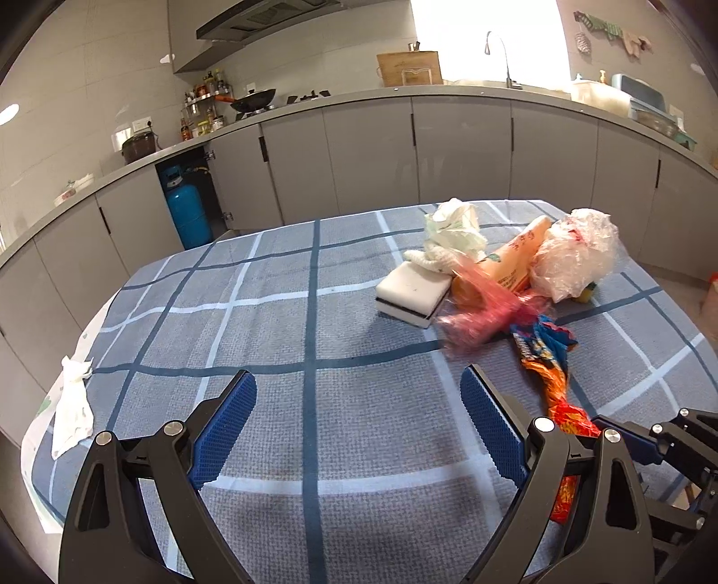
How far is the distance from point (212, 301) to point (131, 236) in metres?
1.248

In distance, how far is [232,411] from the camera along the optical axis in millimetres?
87

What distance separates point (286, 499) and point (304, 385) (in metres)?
0.094

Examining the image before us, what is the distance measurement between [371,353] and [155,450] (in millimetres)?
189

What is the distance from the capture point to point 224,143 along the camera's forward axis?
1.361 metres

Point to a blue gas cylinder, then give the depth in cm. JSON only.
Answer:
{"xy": [188, 215], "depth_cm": 148.7}

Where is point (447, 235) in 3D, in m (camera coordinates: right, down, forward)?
(0.081, -0.053, 0.233)

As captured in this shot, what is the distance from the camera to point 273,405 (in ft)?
0.650

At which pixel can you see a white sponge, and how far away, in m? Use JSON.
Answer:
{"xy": [411, 294], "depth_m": 0.236}

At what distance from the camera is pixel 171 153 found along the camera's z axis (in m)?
1.178

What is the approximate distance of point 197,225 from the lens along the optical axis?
5.153ft

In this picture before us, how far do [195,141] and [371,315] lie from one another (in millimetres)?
1711

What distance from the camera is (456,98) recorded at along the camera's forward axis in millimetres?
874

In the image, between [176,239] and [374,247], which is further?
[176,239]

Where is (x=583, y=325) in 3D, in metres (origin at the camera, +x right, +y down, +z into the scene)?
(0.227, 0.030, 0.208)

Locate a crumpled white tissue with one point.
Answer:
[72, 413]

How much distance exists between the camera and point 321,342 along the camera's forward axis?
0.248m

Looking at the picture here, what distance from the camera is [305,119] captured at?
1.152 m

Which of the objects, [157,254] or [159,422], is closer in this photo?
[159,422]

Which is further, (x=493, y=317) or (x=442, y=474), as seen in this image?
(x=493, y=317)
